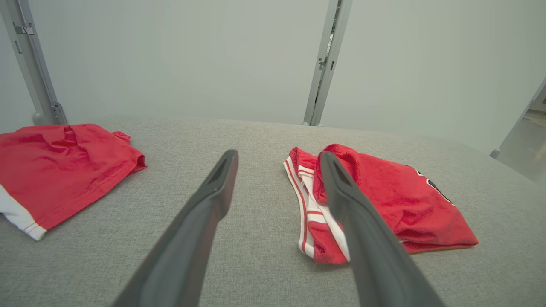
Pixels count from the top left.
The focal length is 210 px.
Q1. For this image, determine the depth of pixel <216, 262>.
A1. approximately 0.206 metres

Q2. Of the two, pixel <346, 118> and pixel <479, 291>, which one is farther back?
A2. pixel <346, 118>

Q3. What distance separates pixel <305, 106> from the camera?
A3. approximately 0.869 metres

